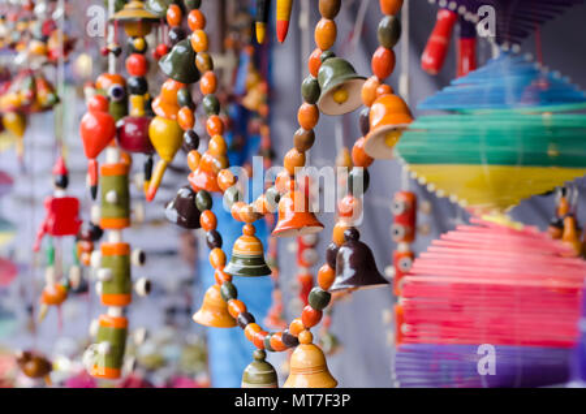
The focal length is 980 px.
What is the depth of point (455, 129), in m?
0.61
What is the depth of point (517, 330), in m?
0.62
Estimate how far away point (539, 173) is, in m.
0.61
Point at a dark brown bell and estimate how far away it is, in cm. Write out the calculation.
Location: (356, 264)
Endpoints: (348, 229), (361, 288)
Size in the image = sqrt((361 - 348)^2 + (288 - 229)^2) = 60 px
Real size ≈ 4.2 cm
Depth = focal length * real size / size in the image = 980 * 4.2 / 60 = 68.6 cm
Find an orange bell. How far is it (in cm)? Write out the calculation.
Location: (387, 125)
Endpoints: (375, 158), (396, 95)
Size in the image = sqrt((396 - 375)^2 + (158 - 95)^2) = 66 px
Real size ≈ 4.3 cm
Depth = focal length * real size / size in the image = 980 * 4.3 / 66 = 63.8 cm
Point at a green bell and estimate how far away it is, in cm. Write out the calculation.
Location: (339, 86)
Endpoints: (336, 57), (341, 113)
Size in the image = sqrt((341 - 336)^2 + (113 - 57)^2) = 56 px
Real size ≈ 3.9 cm
Depth = focal length * real size / size in the image = 980 * 3.9 / 56 = 68.2 cm
